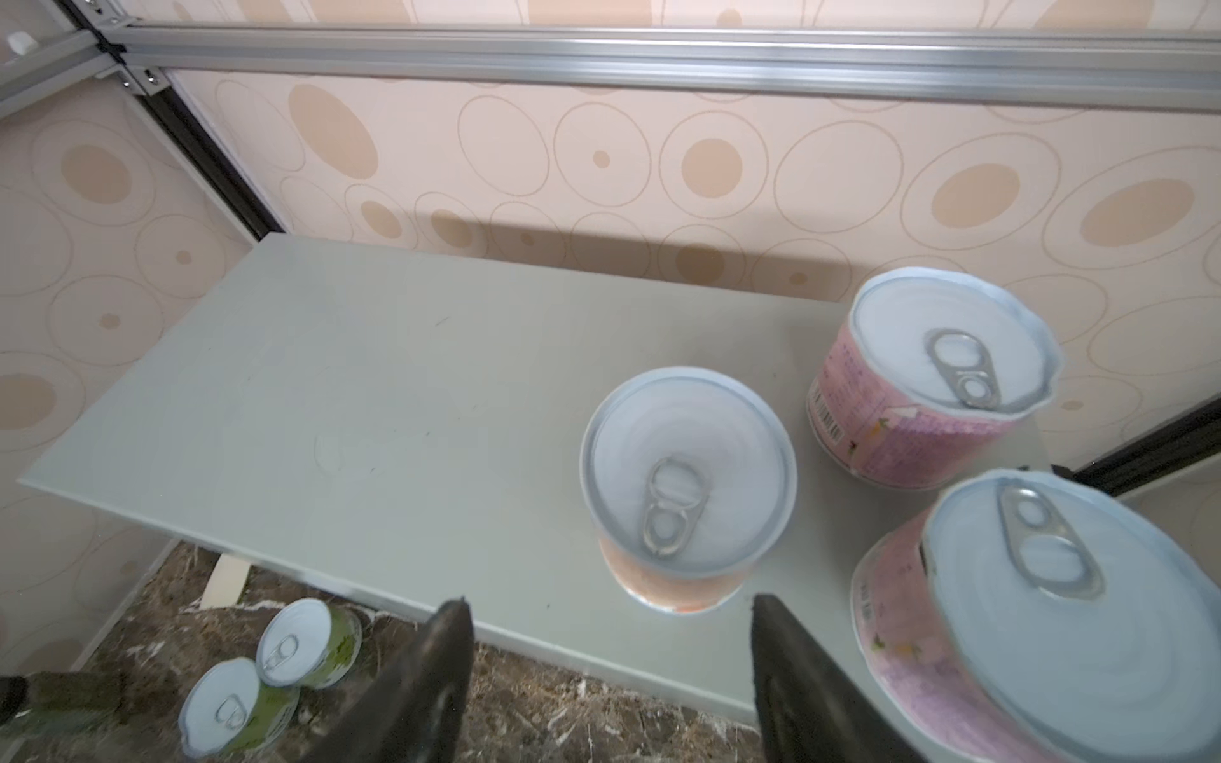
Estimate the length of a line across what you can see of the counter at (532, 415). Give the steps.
Real size ≈ 21.0 cm
Edges: (488, 642), (561, 270)
Apparent size = √((561 − 488)² + (642 − 270)²) = 379 px
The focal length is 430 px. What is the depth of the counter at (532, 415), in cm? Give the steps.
Depth = focal length × real size / apparent size = 430 × 21.0 / 379 = 23.8 cm
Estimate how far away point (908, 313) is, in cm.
18.0
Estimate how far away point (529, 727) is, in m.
0.44
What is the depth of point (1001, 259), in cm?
39.6
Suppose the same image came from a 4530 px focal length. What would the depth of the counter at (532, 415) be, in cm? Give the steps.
Depth = focal length × real size / apparent size = 4530 × 21.0 / 379 = 251.0 cm
